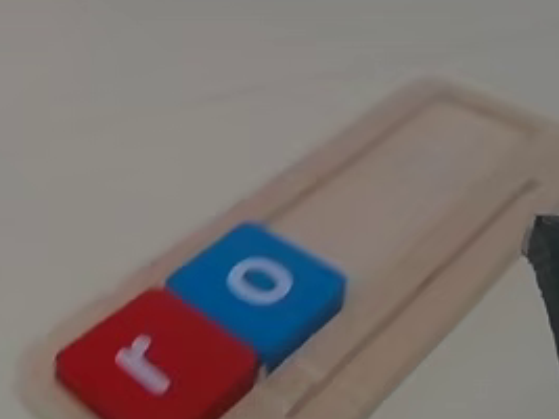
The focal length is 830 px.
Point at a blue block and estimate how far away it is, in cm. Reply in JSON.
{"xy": [254, 281], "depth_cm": 20.3}
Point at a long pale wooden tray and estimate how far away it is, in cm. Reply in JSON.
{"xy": [421, 197], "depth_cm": 24.0}
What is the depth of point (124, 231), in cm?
22.5
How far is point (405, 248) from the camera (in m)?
0.22
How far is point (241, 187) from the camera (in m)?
0.24
